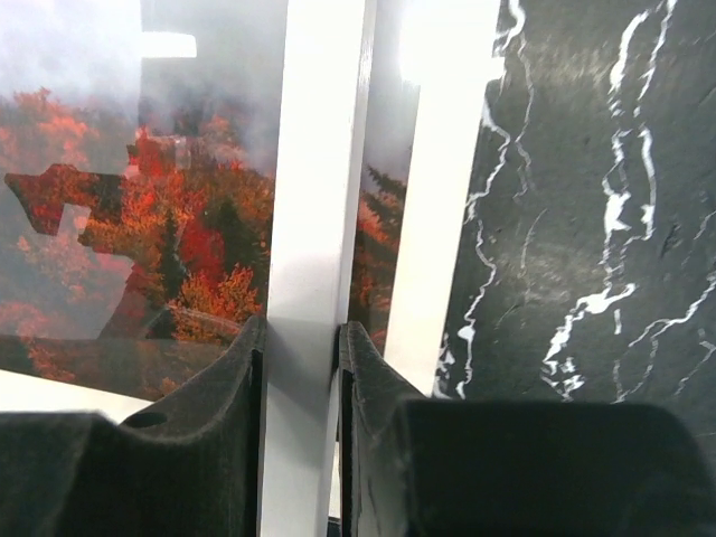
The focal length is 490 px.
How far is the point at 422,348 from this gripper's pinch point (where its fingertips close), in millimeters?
95

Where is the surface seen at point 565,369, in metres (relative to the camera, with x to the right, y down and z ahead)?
(0.094, 0.046, 0.225)

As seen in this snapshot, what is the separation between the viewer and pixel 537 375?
8.95 inches

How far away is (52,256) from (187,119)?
0.110m

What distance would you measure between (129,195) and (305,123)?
146 mm

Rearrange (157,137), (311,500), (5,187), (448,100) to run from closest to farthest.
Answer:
(311,500)
(448,100)
(157,137)
(5,187)

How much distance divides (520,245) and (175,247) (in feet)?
0.530

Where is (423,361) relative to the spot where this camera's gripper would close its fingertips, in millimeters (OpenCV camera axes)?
(46, 25, 83)

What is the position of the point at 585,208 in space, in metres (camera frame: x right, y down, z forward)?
(0.093, -0.024, 0.203)

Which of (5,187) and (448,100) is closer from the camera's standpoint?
(448,100)

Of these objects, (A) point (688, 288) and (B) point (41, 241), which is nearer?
(A) point (688, 288)

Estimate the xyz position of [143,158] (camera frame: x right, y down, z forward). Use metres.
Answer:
(-0.101, -0.052, 0.224)

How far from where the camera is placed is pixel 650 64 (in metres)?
0.185

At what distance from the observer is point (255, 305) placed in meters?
0.237

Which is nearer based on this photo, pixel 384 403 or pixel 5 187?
pixel 384 403

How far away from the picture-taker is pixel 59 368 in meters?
0.269

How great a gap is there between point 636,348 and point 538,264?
0.189 feet

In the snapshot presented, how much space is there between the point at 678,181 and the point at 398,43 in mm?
123

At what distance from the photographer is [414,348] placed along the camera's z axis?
230mm

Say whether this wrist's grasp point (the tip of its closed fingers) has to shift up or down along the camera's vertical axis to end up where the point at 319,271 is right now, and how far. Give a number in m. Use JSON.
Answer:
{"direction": "up", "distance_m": 0.018}

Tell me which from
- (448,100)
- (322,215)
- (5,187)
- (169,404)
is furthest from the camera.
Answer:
(5,187)

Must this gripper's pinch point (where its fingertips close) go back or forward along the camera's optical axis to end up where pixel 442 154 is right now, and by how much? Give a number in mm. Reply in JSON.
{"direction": "forward", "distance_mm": 55}

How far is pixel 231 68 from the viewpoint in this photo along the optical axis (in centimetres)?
20.5

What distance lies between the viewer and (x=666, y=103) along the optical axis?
188 mm

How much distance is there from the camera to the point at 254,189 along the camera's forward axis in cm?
22.0

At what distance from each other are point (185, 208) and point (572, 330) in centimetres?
18.6

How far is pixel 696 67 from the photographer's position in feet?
0.601
